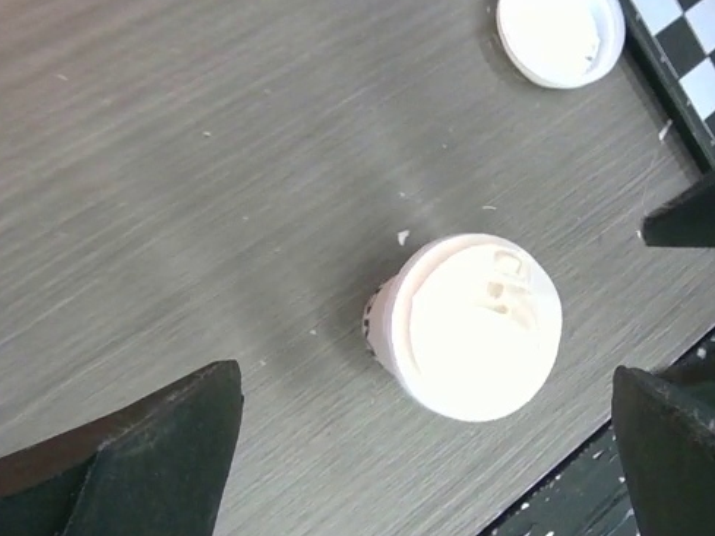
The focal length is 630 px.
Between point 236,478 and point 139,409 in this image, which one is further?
point 236,478

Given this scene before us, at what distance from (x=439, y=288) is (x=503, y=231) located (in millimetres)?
157

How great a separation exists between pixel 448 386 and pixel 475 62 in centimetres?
24.5

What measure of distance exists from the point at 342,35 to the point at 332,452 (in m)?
0.260

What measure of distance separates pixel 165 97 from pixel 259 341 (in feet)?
0.491

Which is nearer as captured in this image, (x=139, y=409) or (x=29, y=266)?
(x=139, y=409)

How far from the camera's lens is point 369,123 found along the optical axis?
0.408 metres

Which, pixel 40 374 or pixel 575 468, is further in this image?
pixel 575 468

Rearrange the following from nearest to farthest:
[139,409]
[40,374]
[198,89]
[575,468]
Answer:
[139,409]
[40,374]
[198,89]
[575,468]

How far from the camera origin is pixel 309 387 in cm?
38.6

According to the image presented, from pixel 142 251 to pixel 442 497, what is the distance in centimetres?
23.7

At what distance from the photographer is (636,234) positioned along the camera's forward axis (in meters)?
0.451

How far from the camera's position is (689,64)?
0.448m

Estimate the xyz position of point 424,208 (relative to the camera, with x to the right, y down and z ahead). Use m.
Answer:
(0.045, -0.039, 0.413)

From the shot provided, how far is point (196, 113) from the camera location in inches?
15.12

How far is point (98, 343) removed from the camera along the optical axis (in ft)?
1.187

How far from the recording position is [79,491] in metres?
0.085

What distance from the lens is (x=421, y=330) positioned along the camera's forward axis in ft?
0.930

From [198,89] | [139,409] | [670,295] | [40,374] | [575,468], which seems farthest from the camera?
[670,295]

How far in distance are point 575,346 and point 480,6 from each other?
0.245 meters

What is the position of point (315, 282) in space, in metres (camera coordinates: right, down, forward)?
(-0.024, 0.009, 0.392)

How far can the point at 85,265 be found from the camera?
364 millimetres

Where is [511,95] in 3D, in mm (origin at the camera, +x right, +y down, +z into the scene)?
(107, -119, 434)
